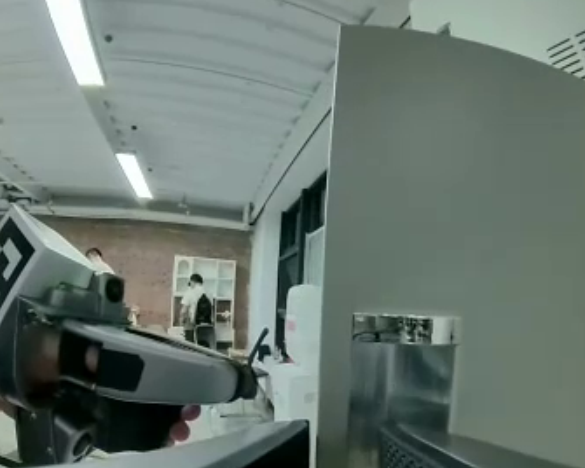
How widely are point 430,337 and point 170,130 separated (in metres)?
3.125

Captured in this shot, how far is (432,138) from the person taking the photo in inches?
4.29

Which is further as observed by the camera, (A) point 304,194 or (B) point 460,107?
(A) point 304,194

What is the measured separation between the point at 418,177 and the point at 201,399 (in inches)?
6.15

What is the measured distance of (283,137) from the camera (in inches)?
112.00

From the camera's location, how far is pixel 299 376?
1277mm

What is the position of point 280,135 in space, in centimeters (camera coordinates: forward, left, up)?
(282.3, 14.4, 103.6)

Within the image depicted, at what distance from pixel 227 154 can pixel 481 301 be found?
3375mm

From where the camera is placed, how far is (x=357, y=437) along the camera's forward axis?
0.273 ft

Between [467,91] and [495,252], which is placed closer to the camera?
[495,252]

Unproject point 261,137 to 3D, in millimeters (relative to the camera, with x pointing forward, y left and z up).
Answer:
(2858, 344, 1026)

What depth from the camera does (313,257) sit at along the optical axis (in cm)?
298.2

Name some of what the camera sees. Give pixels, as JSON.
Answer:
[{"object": "door", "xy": [529, 262]}]

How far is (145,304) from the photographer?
13.841ft

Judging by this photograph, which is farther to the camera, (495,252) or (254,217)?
(254,217)

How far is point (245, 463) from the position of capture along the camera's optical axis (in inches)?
2.19

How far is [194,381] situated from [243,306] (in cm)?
464.7

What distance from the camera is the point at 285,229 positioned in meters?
4.127
